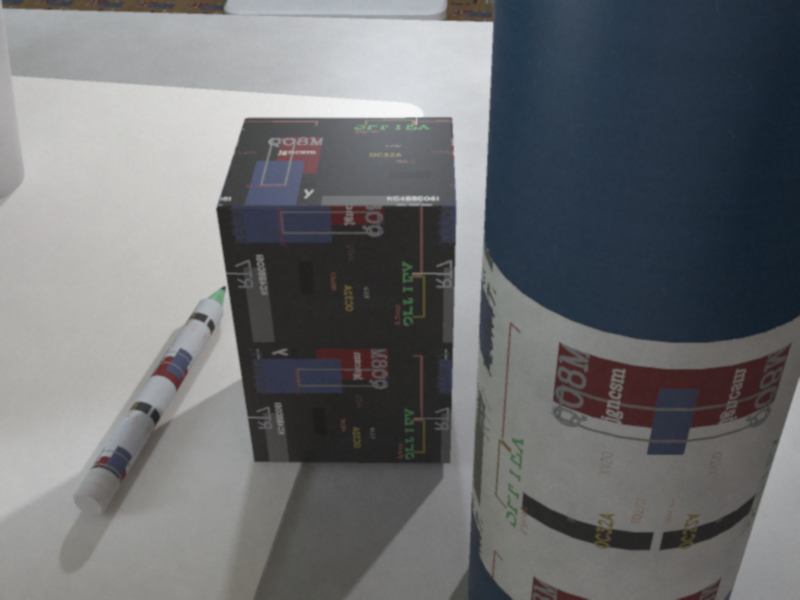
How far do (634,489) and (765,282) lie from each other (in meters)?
0.068

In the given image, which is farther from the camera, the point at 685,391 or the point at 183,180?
the point at 183,180

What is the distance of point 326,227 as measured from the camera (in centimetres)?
32.9

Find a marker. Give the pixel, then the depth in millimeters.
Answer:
[148, 407], 409 millimeters

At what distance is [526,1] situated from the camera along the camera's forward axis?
0.198 meters

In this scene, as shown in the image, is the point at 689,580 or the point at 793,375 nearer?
the point at 793,375

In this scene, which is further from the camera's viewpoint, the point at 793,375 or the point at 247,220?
the point at 247,220

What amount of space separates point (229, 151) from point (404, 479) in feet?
0.947

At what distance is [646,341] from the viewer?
22.2 cm

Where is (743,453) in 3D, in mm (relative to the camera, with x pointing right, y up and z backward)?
(88, -39, -251)

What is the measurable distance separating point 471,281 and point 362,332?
6.10 inches

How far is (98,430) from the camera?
0.416 m

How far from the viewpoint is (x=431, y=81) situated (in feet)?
2.261

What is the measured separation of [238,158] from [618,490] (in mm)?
180

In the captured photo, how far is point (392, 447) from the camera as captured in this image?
0.392 m

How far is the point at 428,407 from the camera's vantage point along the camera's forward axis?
37.8 centimetres

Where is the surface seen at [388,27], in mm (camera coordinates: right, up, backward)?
(-9, 213, -768)

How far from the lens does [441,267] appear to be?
1.108ft
